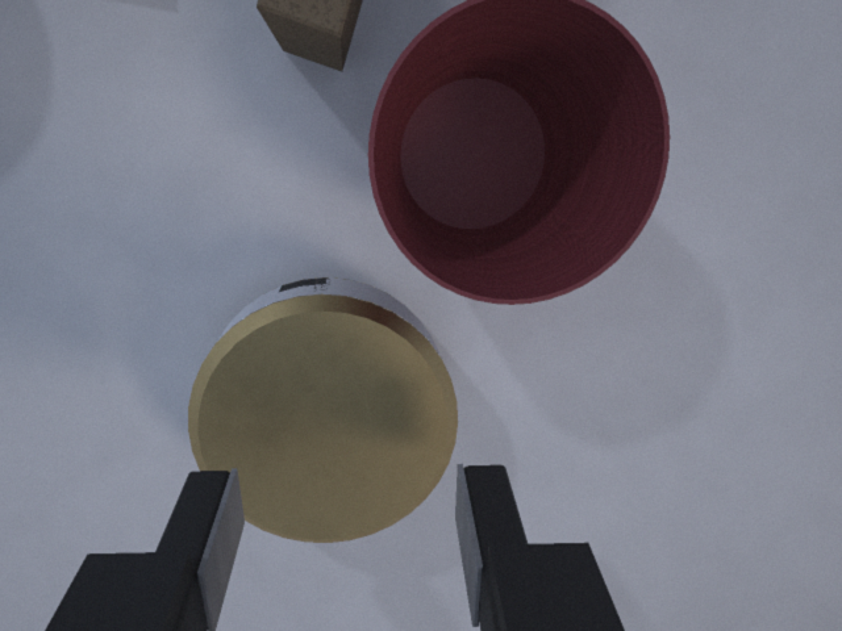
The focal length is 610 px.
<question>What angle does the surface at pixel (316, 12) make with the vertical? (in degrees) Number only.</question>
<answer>90</answer>
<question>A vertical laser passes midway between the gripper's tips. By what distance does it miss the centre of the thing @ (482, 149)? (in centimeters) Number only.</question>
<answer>10</answer>
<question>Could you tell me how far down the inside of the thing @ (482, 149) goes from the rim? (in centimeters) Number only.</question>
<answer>6</answer>
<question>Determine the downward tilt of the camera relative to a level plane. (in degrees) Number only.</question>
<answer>74</answer>
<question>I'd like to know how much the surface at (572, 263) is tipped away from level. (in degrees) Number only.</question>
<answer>82</answer>
